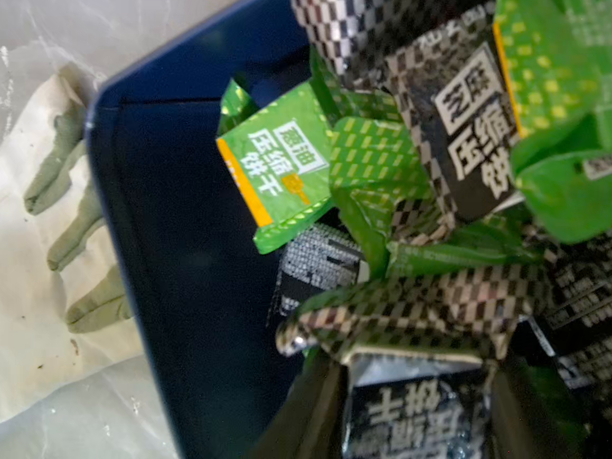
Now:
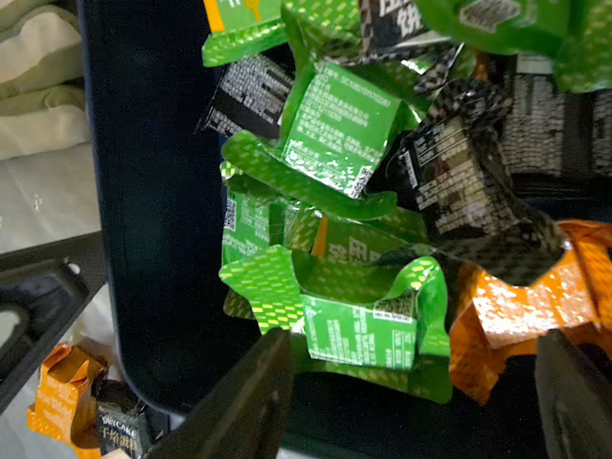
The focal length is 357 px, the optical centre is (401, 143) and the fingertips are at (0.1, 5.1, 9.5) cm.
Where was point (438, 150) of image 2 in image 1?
[574, 310]
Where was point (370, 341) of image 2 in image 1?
out of view
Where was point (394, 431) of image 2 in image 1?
out of view
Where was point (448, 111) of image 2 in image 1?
[574, 254]
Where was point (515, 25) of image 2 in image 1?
out of view
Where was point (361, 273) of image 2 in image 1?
out of view
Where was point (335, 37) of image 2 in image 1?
[400, 199]
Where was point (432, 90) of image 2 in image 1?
[548, 240]
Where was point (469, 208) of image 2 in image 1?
out of view
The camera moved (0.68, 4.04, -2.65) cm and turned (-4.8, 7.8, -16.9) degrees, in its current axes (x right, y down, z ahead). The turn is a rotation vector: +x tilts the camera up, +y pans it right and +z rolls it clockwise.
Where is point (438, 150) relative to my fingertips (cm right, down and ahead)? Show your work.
Same point in image 1: (574, 310)
Lens distortion: small
With the camera's turn undone = (574, 310) rotated by (4.8, -7.8, 16.9) degrees = (467, 301)
Parallax in y = 301 - 150 = 151 px
Pixels from centre = 301 - 143 = 158 px
Depth = (focal length * move down - pixels from centre * move ahead) / parallax = (357 * 4.04 - 158 * (-2.65)) / 151 = (1442.28 - (-418.7)) / 151 = 1860.98 / 151 = 12.3 cm
Right of the camera = (x - centre x) * depth / focal length = (438 - 401) * 12.3 / 357 = 1.3 cm
Down from the camera = (y - centre y) * depth / focal length = (150 - 143) * 12.3 / 357 = 0.2 cm
From the fingertips = (right, down, depth) - fingertips = (1.3, 0.2, 12.3) - (0.1, 5.1, 9.5) = (1.2, -4.9, 2.8) cm
Would closing now pinch that exact spot? no
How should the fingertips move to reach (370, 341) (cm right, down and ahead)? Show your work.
Same point in image 1: out of view, so can't triangulate
Depth: about 12.9 cm
Right of the camera: about -1.1 cm
Down from the camera: about 6.7 cm
From the fingertips = (right, down, depth) - fingertips = (-1.1, 6.7, 12.9) - (0.1, 5.1, 9.5) = (-1.2, 1.6, 3.4) cm
Would closing now pinch that exact spot? no
